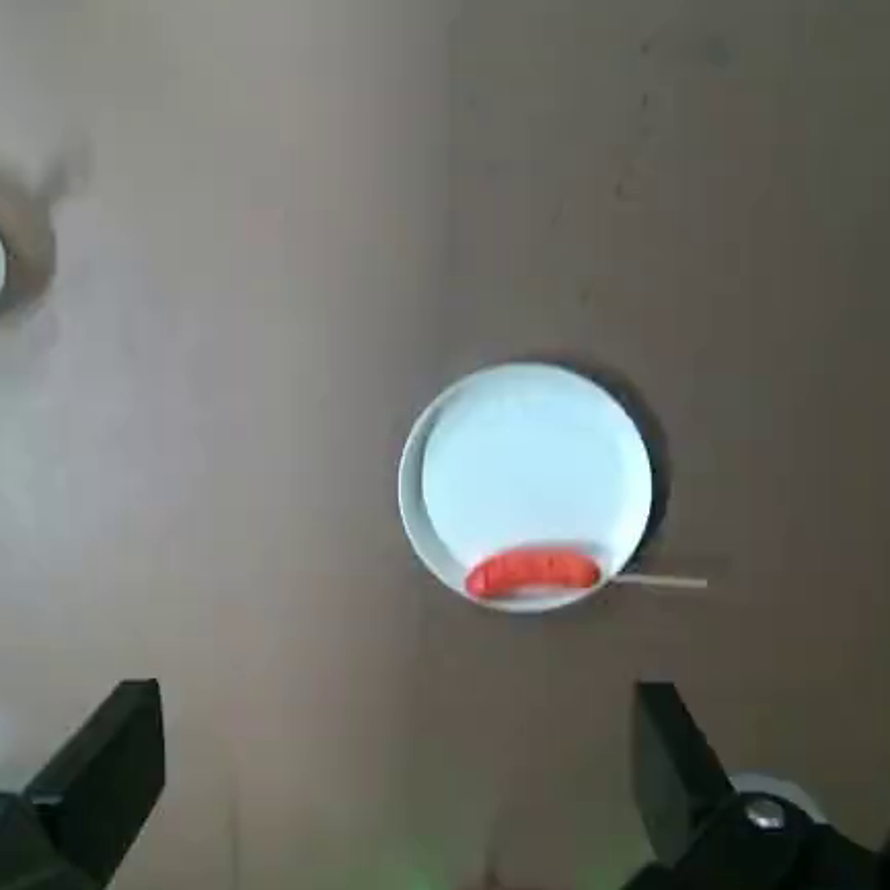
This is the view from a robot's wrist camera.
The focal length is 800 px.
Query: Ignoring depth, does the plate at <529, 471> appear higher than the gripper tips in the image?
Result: yes
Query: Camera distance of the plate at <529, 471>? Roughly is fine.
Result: roughly 23 inches
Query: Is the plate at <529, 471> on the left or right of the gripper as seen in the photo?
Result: right
